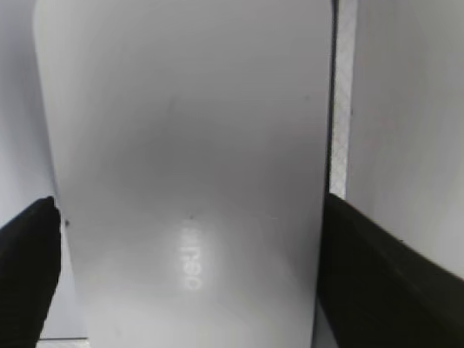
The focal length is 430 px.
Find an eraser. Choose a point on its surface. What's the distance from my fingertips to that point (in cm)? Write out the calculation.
Where the fingertips would meet: at (183, 223), depth ≈ 12.1 cm
Eraser: at (186, 115), depth ≈ 9.1 cm
Ahead = object depth - fingertip depth = 9.1 - 12.1 = -3.0 cm
Right of the fingertips ≈ 0.1 cm
Down from the fingertips ≈ -2.9 cm
Straight-line distance = sqrt(ahead^2 + right^2 + down^2) = sqrt((-3.0)^2 + 0.1^2 + (-2.9)^2) = 4.2 cm
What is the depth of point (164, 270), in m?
0.10
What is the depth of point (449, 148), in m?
0.13
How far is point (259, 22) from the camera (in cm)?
8.6
